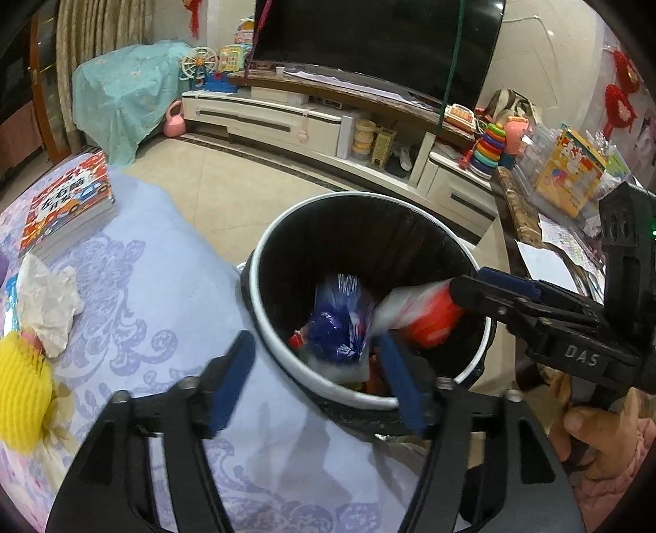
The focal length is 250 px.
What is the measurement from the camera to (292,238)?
22.9cm

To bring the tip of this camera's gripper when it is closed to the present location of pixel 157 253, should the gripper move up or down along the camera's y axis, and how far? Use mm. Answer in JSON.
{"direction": "up", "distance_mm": 50}

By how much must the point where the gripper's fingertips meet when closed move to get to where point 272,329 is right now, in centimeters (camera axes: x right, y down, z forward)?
(-2.6, 0.1, 2.1)

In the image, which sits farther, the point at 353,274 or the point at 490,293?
the point at 353,274

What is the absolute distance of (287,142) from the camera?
114.4 cm

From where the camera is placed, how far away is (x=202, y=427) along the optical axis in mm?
60

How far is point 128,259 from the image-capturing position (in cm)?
19.2

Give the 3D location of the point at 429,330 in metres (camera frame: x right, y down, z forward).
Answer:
(0.094, 0.050, 0.189)

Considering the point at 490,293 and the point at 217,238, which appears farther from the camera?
the point at 217,238

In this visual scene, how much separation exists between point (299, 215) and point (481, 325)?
0.602 feet

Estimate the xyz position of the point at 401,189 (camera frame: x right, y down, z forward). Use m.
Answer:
(0.373, -0.353, 1.021)

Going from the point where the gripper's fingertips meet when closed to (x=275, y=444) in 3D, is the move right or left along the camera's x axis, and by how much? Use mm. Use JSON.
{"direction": "left", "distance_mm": 23}

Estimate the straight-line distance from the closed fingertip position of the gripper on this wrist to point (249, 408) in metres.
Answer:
0.063

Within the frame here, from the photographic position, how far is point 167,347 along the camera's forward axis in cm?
14.8

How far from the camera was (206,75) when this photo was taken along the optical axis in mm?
1163

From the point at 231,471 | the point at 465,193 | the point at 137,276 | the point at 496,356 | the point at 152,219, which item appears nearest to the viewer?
the point at 231,471

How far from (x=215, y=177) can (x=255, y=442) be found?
1.240 m

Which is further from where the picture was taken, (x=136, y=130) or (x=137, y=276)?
(x=136, y=130)

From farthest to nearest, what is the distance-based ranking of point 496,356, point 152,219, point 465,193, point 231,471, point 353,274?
point 465,193, point 496,356, point 353,274, point 152,219, point 231,471

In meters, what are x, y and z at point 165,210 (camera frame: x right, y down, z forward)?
(-0.166, -0.067, 0.240)

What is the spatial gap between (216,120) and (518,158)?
151.0 centimetres

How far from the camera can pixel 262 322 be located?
0.493 feet

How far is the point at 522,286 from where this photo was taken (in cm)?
14.9

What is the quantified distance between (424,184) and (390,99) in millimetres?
398

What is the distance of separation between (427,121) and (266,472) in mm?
1092

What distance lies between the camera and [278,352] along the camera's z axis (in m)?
0.143

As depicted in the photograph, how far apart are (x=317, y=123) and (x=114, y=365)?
3.773 feet
